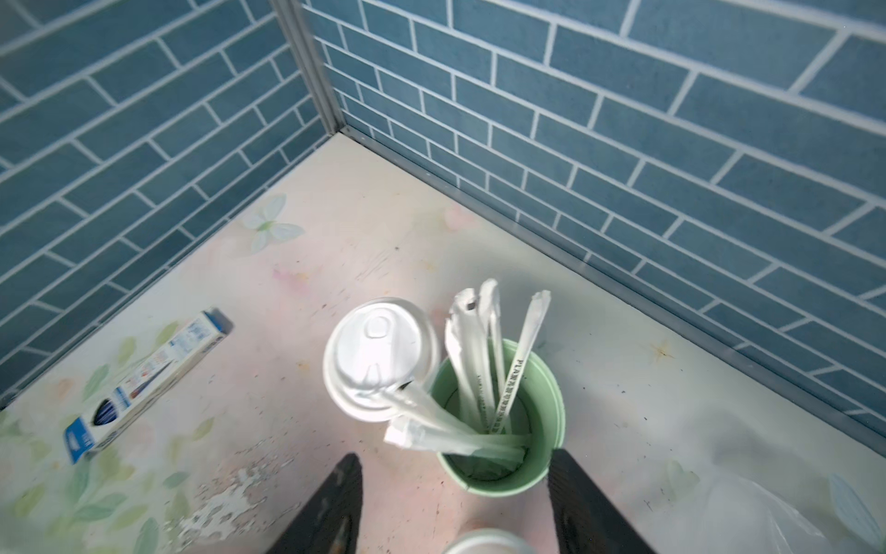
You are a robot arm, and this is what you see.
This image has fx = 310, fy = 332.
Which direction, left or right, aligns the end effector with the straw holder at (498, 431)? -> right
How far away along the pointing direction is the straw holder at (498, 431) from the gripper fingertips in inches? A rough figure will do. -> 6
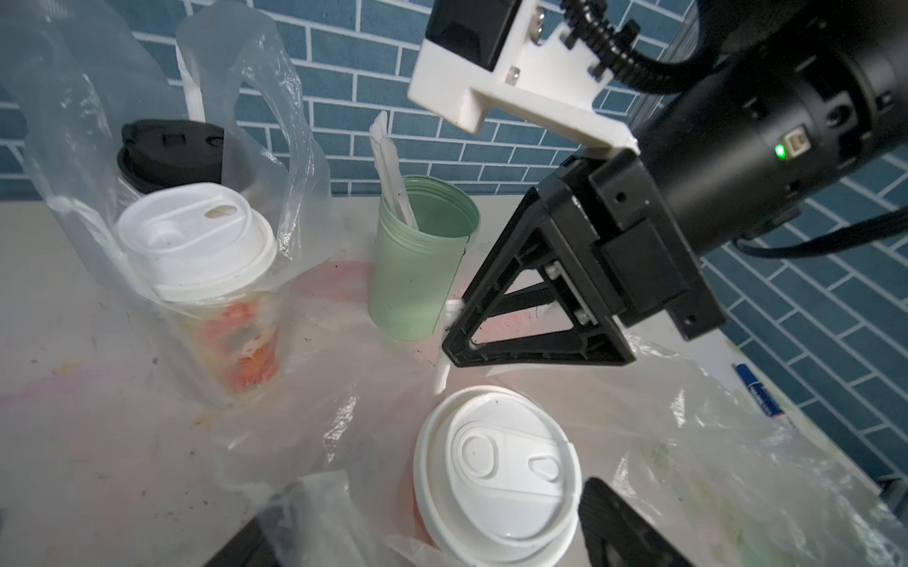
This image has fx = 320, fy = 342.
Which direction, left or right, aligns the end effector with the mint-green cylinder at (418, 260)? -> left
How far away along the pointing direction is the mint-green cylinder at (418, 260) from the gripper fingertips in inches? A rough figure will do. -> 10
